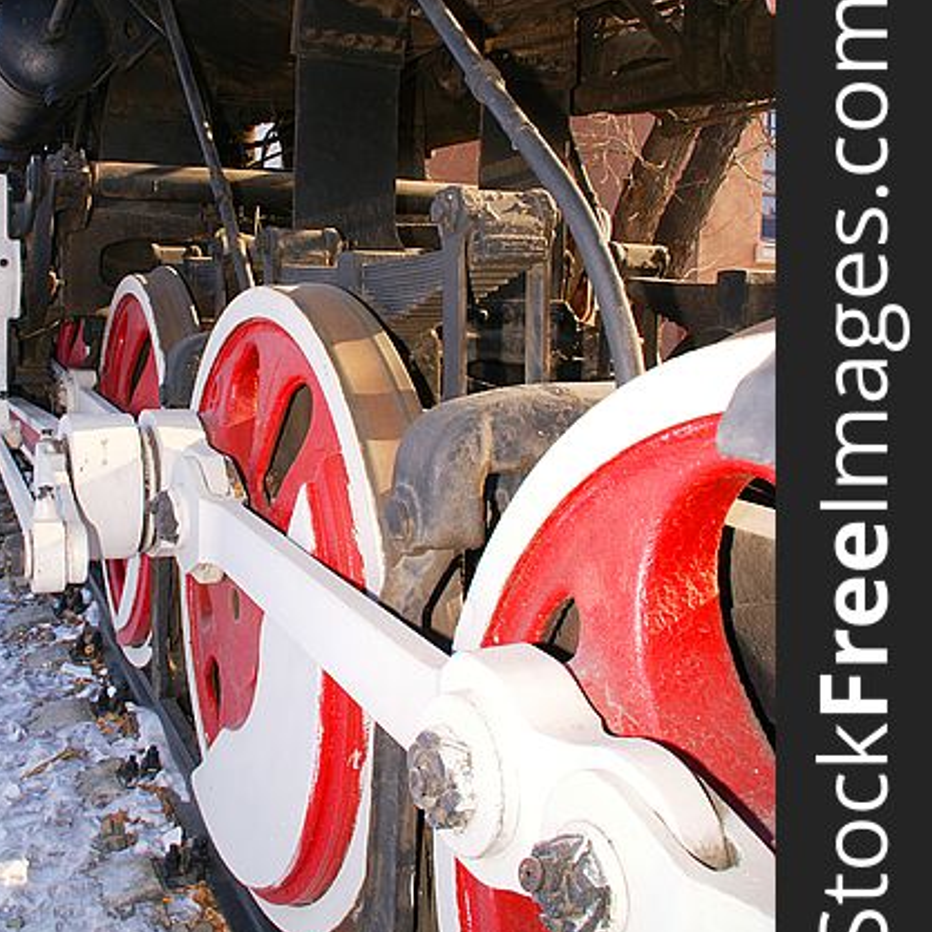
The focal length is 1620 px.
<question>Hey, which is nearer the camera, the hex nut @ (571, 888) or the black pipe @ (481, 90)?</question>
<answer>The hex nut.</answer>
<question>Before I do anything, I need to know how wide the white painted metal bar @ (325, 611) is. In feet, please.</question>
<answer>0.4 feet.</answer>
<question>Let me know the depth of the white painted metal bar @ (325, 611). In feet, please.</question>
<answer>9.5 feet.</answer>
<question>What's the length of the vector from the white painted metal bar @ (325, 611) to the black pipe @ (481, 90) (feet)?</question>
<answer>3.4 feet.</answer>
